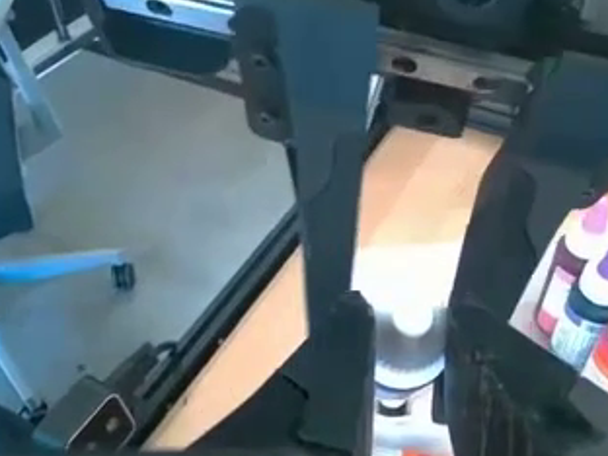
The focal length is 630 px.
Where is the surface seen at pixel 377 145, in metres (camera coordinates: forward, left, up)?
(0.621, -0.072, 0.081)

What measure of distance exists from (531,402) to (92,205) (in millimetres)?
1860

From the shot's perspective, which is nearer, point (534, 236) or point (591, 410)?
point (591, 410)

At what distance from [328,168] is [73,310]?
60.58 inches

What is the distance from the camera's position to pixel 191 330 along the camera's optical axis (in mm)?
470

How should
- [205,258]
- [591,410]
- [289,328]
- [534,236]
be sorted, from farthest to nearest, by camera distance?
[205,258] > [289,328] > [534,236] > [591,410]

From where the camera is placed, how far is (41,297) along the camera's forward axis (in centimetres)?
158.9

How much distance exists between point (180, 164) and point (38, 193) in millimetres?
411

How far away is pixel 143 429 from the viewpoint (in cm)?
41.2

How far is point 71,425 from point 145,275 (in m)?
1.279

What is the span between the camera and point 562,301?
1.358 feet

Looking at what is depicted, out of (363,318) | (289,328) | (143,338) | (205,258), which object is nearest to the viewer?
(363,318)

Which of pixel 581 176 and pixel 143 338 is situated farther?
pixel 143 338

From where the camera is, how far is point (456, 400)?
0.091m

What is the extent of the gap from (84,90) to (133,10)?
2253 mm

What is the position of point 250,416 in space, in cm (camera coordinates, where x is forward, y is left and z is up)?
(6.9, 0.6, -2.0)

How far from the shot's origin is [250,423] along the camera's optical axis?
6.8 cm

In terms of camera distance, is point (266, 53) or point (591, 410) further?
point (266, 53)

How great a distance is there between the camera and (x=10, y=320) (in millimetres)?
1537

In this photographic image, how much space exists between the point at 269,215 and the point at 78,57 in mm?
1175

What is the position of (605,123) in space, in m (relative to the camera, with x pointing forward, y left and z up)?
(0.128, -0.062, 0.022)

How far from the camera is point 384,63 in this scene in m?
0.155

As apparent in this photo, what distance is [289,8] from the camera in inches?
5.07
